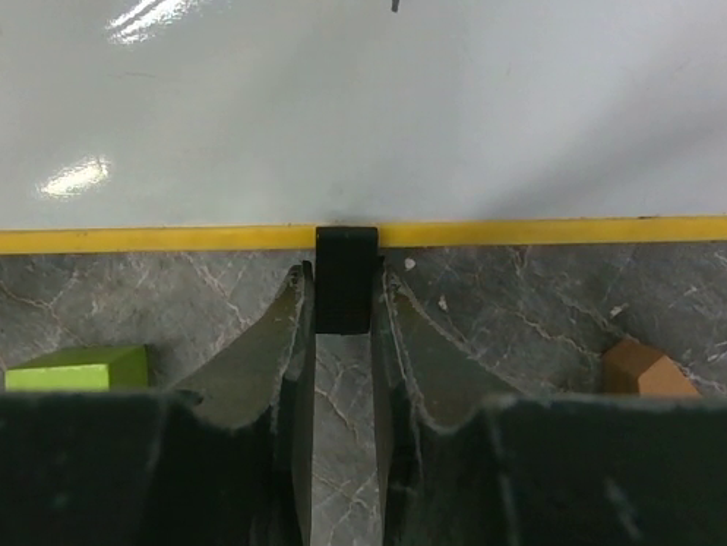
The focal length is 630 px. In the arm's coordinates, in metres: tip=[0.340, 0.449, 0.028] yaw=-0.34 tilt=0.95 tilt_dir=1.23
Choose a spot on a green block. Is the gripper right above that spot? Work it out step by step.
Green block: pixel (104, 366)
Where the gripper would land: (346, 278)
Error right in the picture ~ -0.056 m
Error up in the picture ~ -0.020 m
Picture right, in the arm's axes = (cos(yaw), sin(yaw)) = (cos(-0.34), sin(-0.34)) = (0.943, -0.333)
Picture up, in the arm's axes = (-sin(yaw), cos(yaw)) = (0.333, 0.943)
Move = error right * picture right + error up * picture up = -0.056 * (0.943, -0.333) + (-0.020) * (0.333, 0.943) = (-0.059, 0.000) m
Goal = tip + move = (0.340, 0.449) + (-0.059, 0.000) = (0.281, 0.449) m
Distance to move = sqrt((-0.059)**2 + 0.000**2) = 0.059 m
Lined up (within 0.02 m)? 0.059 >= 0.02, so no
